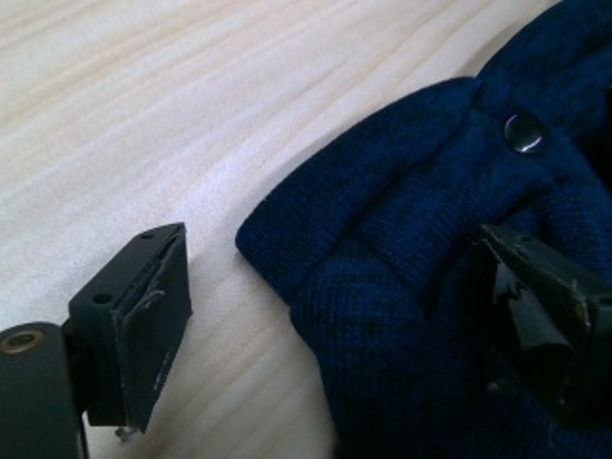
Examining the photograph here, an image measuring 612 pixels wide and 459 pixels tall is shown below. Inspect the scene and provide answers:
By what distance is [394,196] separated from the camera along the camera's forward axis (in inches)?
3.67

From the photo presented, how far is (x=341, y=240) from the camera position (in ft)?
0.30

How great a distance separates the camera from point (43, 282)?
0.10 metres

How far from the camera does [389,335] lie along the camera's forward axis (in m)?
0.08

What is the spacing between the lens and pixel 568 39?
0.12m

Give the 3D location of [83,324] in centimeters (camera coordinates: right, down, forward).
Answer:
(-3.5, 1.5, 6.3)

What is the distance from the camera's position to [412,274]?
8.8cm

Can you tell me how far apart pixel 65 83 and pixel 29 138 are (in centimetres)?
2.1

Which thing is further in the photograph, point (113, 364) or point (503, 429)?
point (503, 429)

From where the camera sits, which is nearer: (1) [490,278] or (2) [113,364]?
(2) [113,364]

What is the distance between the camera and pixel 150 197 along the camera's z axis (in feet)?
0.38

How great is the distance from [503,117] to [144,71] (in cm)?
10.7

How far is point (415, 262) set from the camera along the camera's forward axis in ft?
0.29

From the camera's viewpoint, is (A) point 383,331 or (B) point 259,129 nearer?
(A) point 383,331

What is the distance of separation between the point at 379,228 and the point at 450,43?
108 mm

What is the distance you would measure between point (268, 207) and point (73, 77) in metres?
0.08

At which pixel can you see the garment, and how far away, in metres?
(423,249), 0.090 metres

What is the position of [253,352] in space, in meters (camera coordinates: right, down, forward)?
(-0.014, 0.032, 0.108)

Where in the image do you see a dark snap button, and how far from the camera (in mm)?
[523, 132], 106 mm
